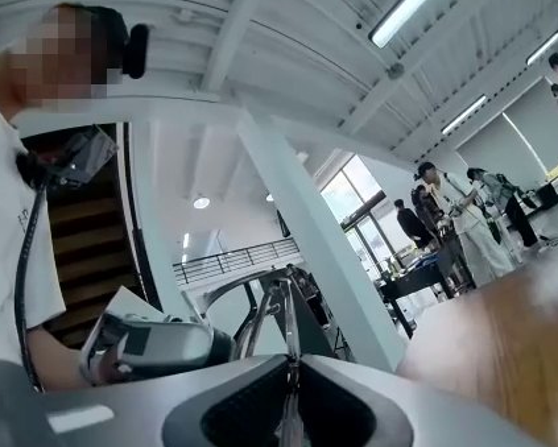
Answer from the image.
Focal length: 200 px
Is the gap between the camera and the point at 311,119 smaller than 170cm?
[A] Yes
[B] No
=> [B] No
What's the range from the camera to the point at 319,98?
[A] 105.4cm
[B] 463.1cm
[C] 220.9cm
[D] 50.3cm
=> [C] 220.9cm
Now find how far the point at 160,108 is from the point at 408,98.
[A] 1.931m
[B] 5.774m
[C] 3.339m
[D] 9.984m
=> [C] 3.339m
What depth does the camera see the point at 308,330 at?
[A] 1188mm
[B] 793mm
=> [A] 1188mm
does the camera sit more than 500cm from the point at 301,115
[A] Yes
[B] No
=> [B] No
